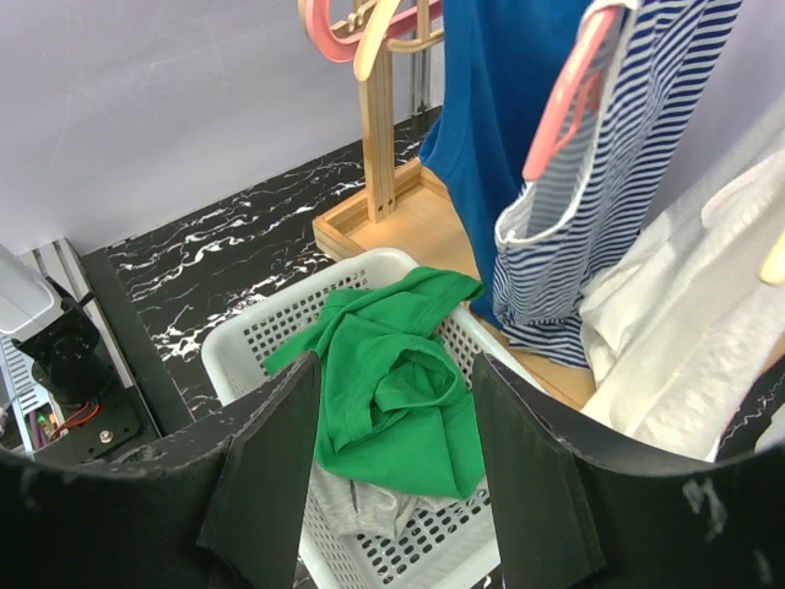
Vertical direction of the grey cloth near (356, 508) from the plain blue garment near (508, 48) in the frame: down
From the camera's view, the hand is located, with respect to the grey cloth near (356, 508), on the right.
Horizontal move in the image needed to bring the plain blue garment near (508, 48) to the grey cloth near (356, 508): left.
